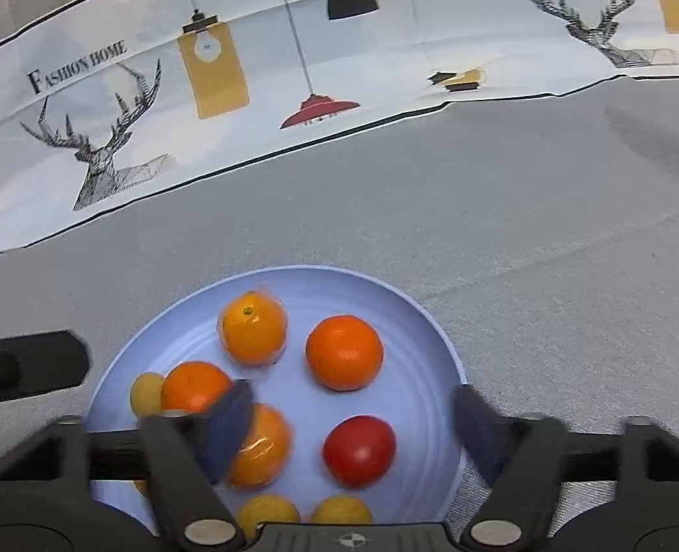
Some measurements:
the cloth located at 619,266 camera depth: 25 centimeters.
the surface at 535,377 camera range: 22 centimeters.
the red tomato located at 360,449 depth: 19 centimeters.
straight-line distance the printed sheet located at 360,39 to the fruits located at 344,352: 40 centimeters.
the printed sheet located at 360,39 farther than the fruits located at 344,352 by: 27 centimeters.
the surface at 504,4 depth from viewpoint: 47 centimeters.
farther from camera (the surface at 635,175 vs the blue plate located at 427,325): The surface at 635,175.
the surface at 537,143 depth from viewpoint: 35 centimeters.
